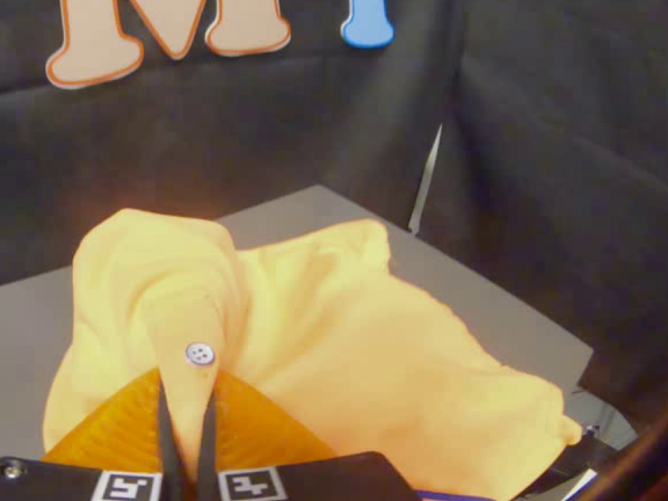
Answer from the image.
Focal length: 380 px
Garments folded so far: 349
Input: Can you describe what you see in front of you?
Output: A yellow garment with a white button lies crumpled on a grey table, and my gripper's fingers are at its near side. Behind the table hang dark cloth drapes, with parts of large orange-edged and blue letters at the top.
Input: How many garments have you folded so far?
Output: 349 garments
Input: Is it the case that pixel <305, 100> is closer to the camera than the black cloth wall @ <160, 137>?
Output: nope
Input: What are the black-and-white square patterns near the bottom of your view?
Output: Printed fiducial markers
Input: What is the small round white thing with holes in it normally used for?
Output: It is normally used to fasten parts of a garment together.
